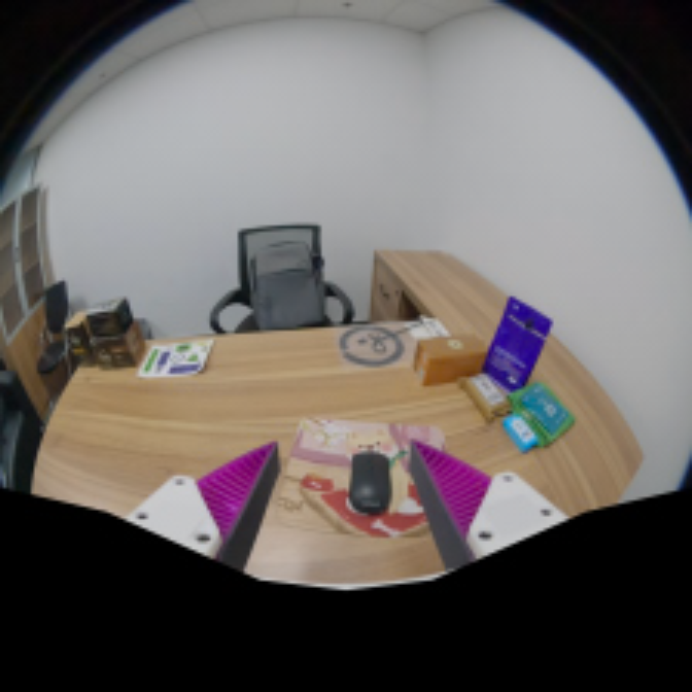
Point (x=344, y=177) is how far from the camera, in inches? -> Approx. 57 in
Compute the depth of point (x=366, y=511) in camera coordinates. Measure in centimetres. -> Approx. 32 cm
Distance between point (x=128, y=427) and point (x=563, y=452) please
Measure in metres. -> Approx. 0.91 m
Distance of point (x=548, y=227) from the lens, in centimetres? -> Approx. 72 cm
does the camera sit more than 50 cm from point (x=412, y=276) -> Yes
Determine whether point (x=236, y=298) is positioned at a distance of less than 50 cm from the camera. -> No
